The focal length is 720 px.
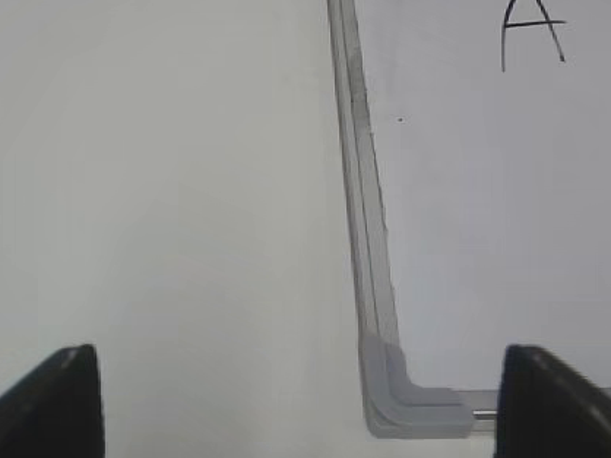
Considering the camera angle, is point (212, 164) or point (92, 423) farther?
point (212, 164)

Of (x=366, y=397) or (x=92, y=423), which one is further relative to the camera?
(x=366, y=397)

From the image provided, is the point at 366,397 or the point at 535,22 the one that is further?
the point at 535,22

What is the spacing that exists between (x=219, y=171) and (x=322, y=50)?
13.2 centimetres

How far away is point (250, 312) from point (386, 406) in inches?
3.41

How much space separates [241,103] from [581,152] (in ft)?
0.710

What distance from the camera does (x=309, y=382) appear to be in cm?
36.1

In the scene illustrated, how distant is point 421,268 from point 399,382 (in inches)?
2.76

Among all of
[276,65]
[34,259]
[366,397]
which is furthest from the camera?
[276,65]

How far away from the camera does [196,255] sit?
405 mm

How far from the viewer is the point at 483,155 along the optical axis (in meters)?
0.448

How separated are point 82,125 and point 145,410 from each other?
0.677 ft

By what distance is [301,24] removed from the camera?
530 mm

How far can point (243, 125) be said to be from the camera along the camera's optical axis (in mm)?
467

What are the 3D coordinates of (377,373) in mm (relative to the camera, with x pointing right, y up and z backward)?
(35, -71, -358)

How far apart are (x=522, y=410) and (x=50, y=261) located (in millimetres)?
342

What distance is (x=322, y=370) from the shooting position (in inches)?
14.37

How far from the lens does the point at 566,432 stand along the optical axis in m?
0.096

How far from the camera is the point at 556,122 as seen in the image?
46.5 centimetres

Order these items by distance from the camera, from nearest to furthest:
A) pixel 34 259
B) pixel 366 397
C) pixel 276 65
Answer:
pixel 366 397 < pixel 34 259 < pixel 276 65

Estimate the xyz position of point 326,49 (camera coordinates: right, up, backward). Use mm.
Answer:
(15, 129, -513)

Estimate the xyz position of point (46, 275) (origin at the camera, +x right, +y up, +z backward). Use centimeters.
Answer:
(-14.5, -2.6, -39.7)

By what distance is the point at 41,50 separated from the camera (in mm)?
512
